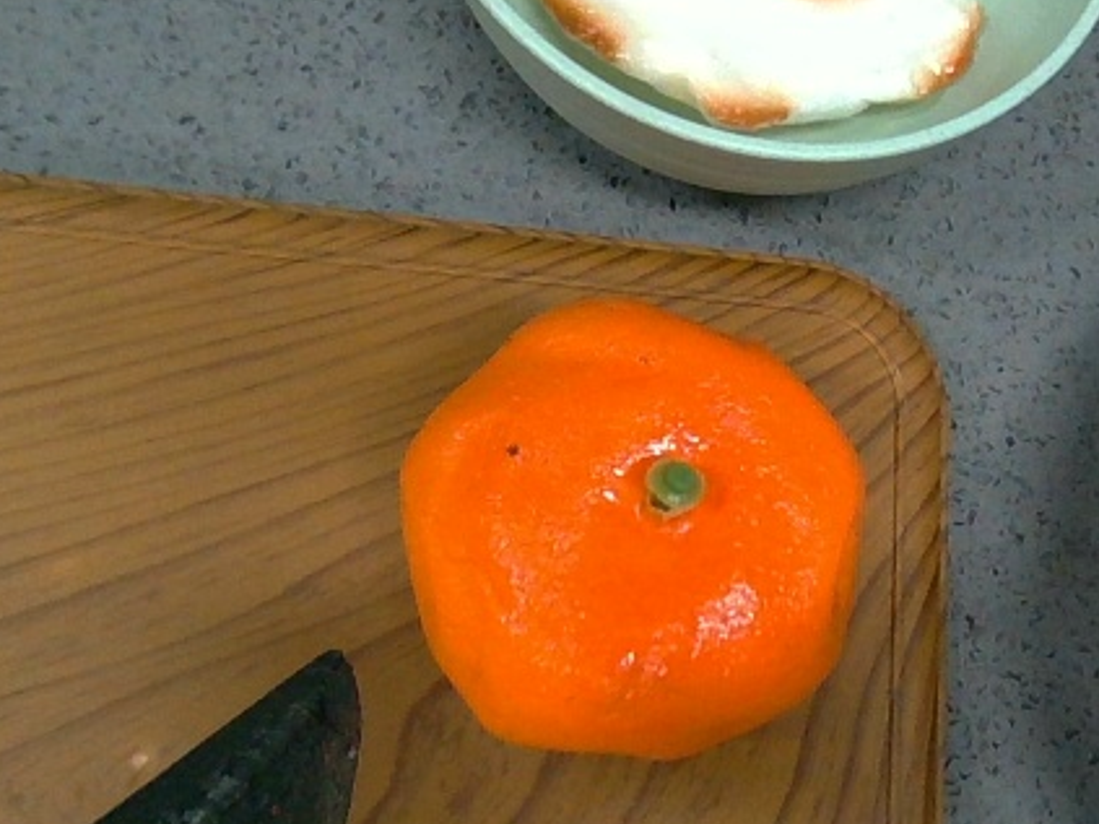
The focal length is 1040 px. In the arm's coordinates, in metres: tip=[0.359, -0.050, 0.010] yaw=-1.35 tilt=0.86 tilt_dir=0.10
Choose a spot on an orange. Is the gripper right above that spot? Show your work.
Orange: at (632, 531)
Where the gripper would land: (705, 747)
Gap right in the picture ≈ -0.013 m
Gap up in the picture ≈ 0.026 m
Picture right, in the arm's axes = (cos(yaw), sin(yaw)) = (cos(-1.35), sin(-1.35)) = (0.219, -0.976)
Picture up, in the arm's axes = (-sin(yaw), cos(yaw)) = (0.976, 0.219)
Move = gap right * picture right + gap up * picture up = -0.013 * (0.219, -0.976) + 0.026 * (0.976, 0.219) = (0.023, 0.018) m
New position = tip + move = (0.359, -0.050) + (0.023, 0.018) = (0.382, -0.032) m
Length of the move = sqrt(0.023^2 + 0.018^2) = 0.029 m
Lined up (within 0.02 m)? 0.029 >= 0.02, so no
